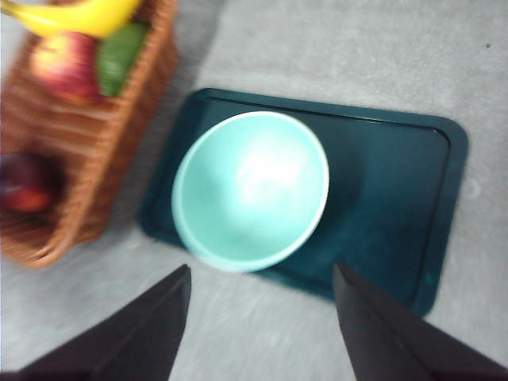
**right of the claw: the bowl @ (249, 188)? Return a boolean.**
False

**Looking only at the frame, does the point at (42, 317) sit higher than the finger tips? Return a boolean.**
False.

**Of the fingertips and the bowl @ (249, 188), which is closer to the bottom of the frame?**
The fingertips are nearer the bottom of the frame than the bowl @ (249, 188).

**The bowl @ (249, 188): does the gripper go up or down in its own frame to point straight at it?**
Shift down.

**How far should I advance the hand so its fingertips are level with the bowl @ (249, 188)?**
Still 0.196 m.

